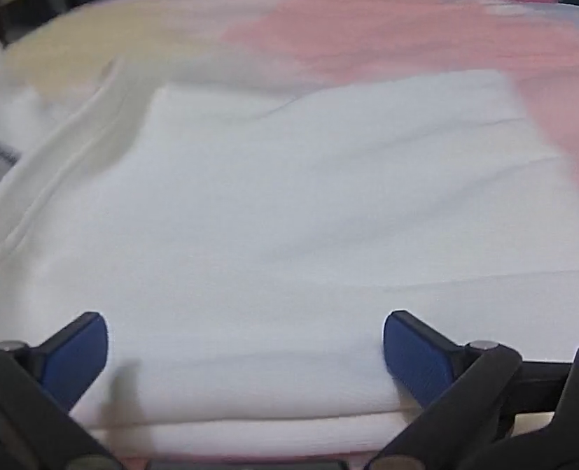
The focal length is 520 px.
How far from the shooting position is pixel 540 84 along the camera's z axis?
1.419 ft

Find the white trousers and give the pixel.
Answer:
(309, 238)

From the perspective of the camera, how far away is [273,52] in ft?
1.721

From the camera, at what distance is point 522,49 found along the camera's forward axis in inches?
19.46

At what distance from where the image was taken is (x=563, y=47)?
492 millimetres

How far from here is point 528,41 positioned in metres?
0.502

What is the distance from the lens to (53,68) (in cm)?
54.0

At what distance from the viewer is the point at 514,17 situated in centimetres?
54.3

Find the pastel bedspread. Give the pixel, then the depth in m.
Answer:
(414,32), 0.535 m
